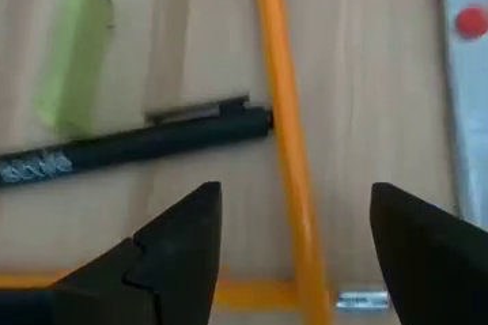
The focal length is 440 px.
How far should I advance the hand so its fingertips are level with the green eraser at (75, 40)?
2.0 cm
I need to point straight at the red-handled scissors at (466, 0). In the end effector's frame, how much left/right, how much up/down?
Right 5.5 cm, then up 4.4 cm
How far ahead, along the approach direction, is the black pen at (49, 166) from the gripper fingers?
1.2 cm
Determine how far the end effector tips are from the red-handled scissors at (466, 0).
8.4 cm
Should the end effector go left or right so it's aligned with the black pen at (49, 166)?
Left
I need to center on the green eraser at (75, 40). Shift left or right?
Left
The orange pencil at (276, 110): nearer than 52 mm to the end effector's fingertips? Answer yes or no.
Yes
